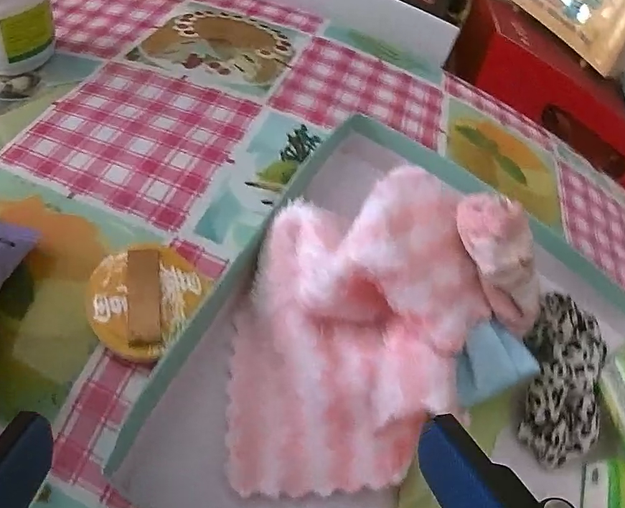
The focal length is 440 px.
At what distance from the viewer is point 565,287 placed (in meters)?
0.263

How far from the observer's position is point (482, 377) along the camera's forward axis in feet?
0.536

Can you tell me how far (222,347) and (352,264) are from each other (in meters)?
0.068

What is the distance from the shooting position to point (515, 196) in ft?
1.010

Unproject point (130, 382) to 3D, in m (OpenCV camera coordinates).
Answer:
(-0.072, 0.051, 0.161)

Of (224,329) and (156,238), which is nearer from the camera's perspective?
(224,329)

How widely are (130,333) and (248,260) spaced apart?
0.185 ft

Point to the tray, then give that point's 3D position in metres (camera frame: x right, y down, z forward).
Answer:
[151,412], at (-0.056, 0.057, 0.143)

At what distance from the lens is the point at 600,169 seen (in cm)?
40.0

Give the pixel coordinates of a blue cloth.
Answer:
(489, 369)

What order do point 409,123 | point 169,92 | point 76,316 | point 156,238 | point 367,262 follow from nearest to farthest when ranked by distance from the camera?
point 367,262
point 76,316
point 156,238
point 169,92
point 409,123

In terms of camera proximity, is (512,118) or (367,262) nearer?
(367,262)

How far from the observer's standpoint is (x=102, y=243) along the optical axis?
192mm

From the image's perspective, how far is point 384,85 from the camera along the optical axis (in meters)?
0.339

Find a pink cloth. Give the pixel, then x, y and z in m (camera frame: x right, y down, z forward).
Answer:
(339, 326), at (0.011, 0.028, 0.174)

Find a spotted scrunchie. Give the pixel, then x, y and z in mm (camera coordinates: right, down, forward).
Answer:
[561, 383], at (122, 58, 181)

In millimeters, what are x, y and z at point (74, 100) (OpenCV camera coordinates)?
(-151, -105, 247)

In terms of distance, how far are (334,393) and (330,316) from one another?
2.9cm

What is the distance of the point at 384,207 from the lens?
16.4 cm

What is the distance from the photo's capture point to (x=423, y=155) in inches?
10.03

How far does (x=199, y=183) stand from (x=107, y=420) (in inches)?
5.18
